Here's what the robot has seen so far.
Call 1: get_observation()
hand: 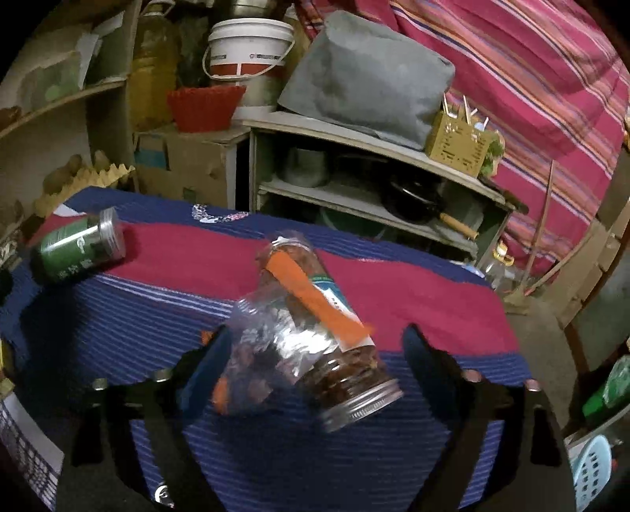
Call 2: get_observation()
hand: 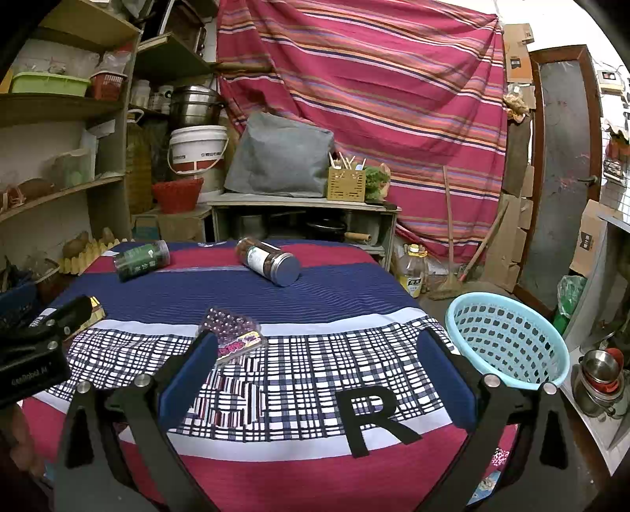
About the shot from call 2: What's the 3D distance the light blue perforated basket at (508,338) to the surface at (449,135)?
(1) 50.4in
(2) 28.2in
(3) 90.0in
(1) 50.4in
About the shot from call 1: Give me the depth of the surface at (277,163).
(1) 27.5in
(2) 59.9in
(1) 27.5in
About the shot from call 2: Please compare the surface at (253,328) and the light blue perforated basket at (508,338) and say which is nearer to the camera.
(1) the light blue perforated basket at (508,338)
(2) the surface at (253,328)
(2) the surface at (253,328)
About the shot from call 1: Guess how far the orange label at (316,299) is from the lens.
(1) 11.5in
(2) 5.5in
(2) 5.5in
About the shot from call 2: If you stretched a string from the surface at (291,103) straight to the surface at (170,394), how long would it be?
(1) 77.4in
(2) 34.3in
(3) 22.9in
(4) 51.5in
(4) 51.5in
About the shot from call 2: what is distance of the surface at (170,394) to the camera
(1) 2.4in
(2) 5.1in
(1) 2.4in
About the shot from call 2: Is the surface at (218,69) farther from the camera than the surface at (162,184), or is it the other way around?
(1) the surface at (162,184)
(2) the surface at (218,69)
(2) the surface at (218,69)
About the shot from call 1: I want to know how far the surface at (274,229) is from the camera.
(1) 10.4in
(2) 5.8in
(1) 10.4in
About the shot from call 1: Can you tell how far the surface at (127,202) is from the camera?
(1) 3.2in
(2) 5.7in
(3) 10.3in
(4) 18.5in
(3) 10.3in
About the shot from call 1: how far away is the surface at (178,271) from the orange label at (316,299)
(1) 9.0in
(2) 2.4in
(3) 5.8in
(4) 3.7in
(3) 5.8in
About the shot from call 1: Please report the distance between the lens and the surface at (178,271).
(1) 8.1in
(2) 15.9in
(1) 8.1in
